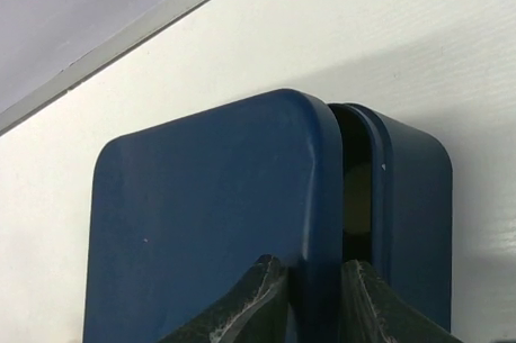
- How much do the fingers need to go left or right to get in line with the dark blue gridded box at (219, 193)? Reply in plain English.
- From here, 0.034 m to the left.
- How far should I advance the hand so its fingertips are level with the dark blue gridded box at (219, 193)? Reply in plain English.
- Roughly 0.034 m.
